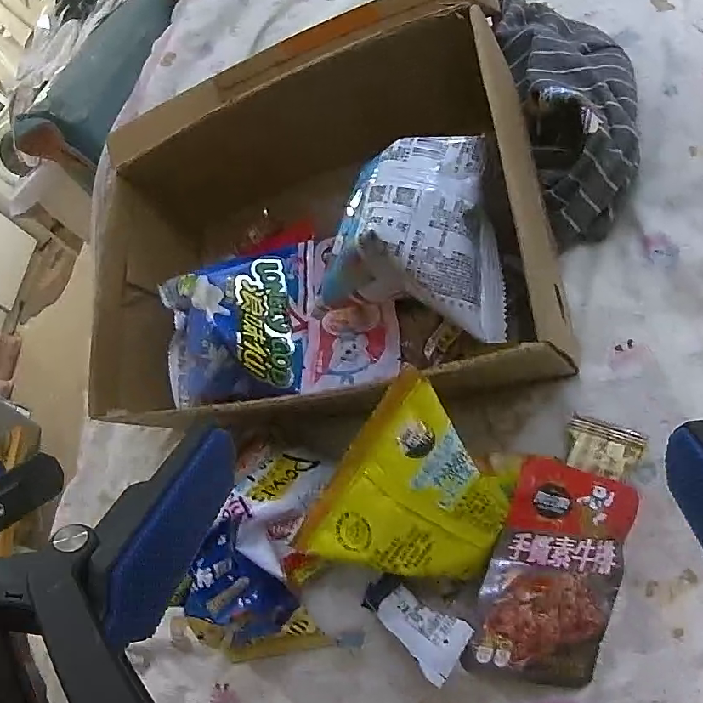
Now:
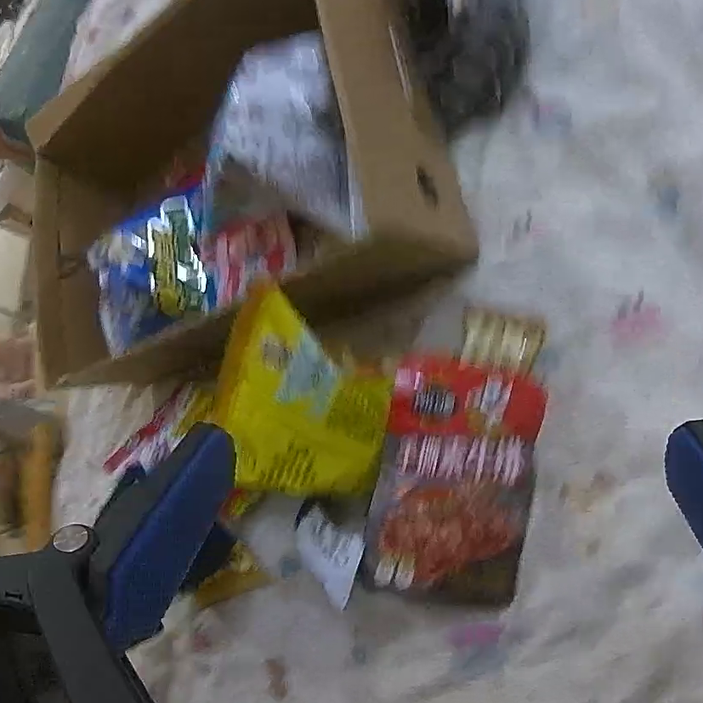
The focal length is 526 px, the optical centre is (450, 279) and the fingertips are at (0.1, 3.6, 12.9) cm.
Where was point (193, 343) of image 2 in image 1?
[284, 408]
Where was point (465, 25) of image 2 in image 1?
[597, 150]
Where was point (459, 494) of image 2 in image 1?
[563, 584]
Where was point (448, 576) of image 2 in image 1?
[540, 658]
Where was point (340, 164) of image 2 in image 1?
[476, 263]
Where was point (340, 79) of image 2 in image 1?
[514, 189]
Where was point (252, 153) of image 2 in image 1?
[397, 236]
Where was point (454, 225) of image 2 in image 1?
[569, 339]
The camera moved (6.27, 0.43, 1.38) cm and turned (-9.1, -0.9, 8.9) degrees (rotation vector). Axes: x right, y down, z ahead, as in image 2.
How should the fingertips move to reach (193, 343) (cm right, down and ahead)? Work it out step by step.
In image 1: (284, 408)
Lens distortion: too large to triangulate
Estimated depth ≈ 23.7 cm
Right of the camera ≈ -12.7 cm
Down from the camera ≈ 3.2 cm
Offset = (right, down, depth) − fingertips = (-12.7, 3.2, 23.7) − (0.1, 3.6, 12.9) = (-12.8, -0.4, 10.8) cm
Would the fingertips close on that exact spot? no
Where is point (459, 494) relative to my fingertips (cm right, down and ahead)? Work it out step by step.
In image 1: (563, 584)
Lens distortion: too large to triangulate
Estimated depth ≈ 19.0 cm
Right of the camera ≈ 0.4 cm
Down from the camera ≈ 8.3 cm
Offset = (right, down, depth) − fingertips = (0.4, 8.3, 19.0) − (0.1, 3.6, 12.9) = (0.3, 4.7, 6.1) cm
Would the fingertips close on that exact spot? no
